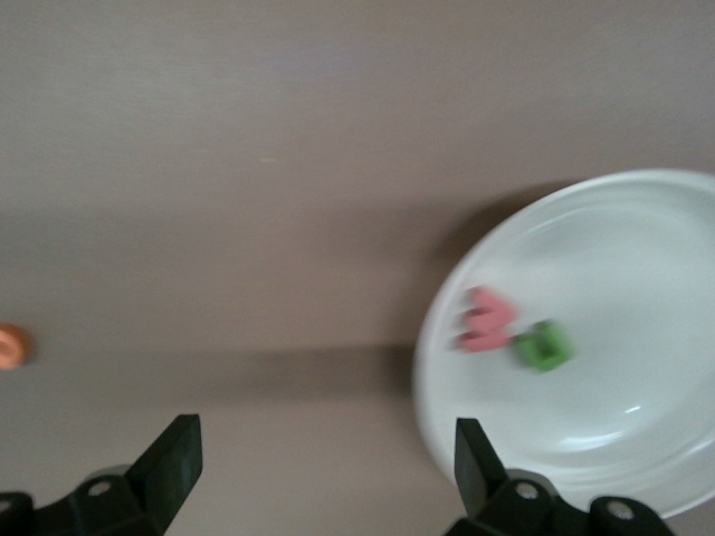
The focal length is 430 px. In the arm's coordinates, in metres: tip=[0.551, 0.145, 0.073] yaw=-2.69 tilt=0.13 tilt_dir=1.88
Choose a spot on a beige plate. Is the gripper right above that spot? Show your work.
Beige plate: at (626, 447)
Where the gripper would land: (341, 343)
Offset right in the picture ~ 0.166 m
Offset up in the picture ~ -0.065 m
Picture right, in the arm's axes = (cos(yaw), sin(yaw)) = (cos(-2.69), sin(-2.69)) = (-0.900, -0.436)
Picture up, in the arm's axes = (-sin(yaw), cos(yaw)) = (0.436, -0.900)
Move = offset right * picture right + offset up * picture up = 0.166 * (-0.900, -0.436) + (-0.065) * (0.436, -0.900) = (-0.178, -0.014) m
New position = tip + move = (0.551, 0.145) + (-0.178, -0.014) = (0.373, 0.131) m
Length of the move = sqrt((-0.178)**2 + (-0.014)**2) = 0.179 m
Lined up (within 0.02 m)? 0.179 >= 0.02, so no
